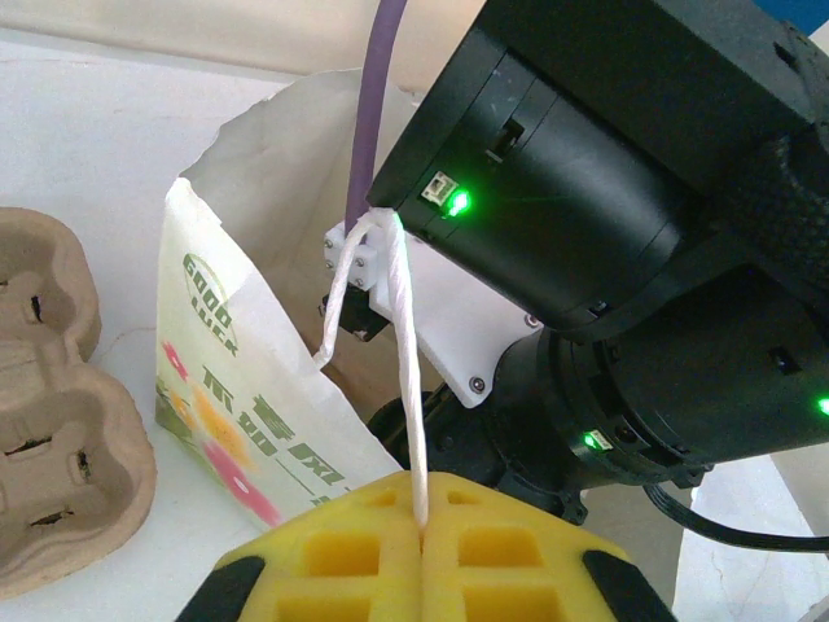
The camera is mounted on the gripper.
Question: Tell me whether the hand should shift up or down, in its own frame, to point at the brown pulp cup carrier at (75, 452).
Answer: down

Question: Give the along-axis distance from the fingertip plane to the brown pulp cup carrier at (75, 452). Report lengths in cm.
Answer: 15.9 centimeters

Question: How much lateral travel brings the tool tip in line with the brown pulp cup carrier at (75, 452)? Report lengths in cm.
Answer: left by 20.1 centimeters

